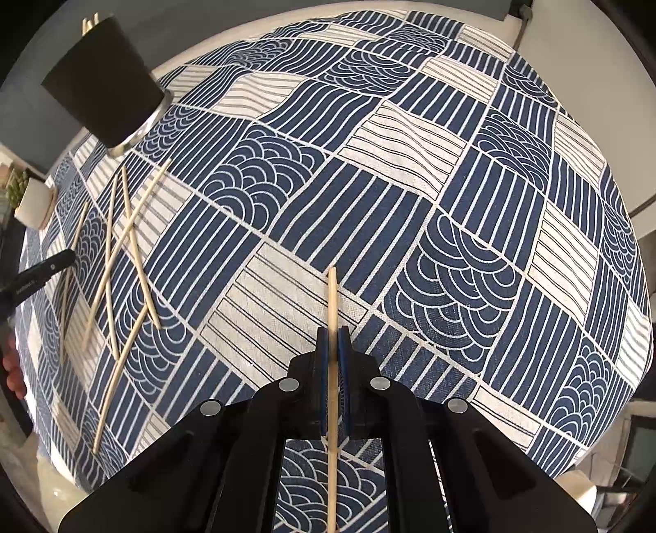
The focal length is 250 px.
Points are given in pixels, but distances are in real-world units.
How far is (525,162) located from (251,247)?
22.0 centimetres

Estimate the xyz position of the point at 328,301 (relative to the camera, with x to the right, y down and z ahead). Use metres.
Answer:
(0.001, 0.015, 0.133)

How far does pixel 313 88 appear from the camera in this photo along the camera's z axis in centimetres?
17.9

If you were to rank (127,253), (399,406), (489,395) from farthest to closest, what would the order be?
(127,253) > (489,395) > (399,406)

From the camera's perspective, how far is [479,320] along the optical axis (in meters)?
0.12

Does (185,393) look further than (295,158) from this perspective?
No

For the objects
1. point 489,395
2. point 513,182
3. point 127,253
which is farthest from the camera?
point 127,253

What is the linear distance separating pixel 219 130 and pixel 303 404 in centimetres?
21.6

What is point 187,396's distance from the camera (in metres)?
0.13

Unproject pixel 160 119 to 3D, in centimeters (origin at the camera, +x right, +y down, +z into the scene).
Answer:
(-19.4, -17.8, 20.5)

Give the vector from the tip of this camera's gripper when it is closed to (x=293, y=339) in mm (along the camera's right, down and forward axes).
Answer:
(-19, -1, 3)

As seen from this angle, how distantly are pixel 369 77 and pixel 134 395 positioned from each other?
33.0cm

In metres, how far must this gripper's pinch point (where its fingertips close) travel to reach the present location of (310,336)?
0.01

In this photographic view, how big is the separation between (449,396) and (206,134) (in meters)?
0.27

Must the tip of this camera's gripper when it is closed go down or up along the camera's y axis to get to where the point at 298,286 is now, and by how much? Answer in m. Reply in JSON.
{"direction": "up", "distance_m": 0.029}

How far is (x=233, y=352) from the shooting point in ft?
0.44

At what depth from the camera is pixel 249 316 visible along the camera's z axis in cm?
13.8

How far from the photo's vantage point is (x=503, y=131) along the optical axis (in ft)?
0.49

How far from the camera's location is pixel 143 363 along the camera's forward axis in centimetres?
13.8

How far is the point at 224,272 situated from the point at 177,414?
10.4 centimetres

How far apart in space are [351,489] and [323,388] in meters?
0.10

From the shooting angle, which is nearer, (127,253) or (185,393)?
(185,393)

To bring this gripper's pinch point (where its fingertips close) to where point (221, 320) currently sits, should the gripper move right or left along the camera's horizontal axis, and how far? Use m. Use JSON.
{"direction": "left", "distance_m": 0.064}

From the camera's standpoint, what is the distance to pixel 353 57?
0.616 ft

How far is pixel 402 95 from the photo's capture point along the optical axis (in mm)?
167

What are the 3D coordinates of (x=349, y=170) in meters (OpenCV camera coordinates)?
(0.014, -0.066, 0.153)

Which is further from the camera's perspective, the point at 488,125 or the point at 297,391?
the point at 488,125
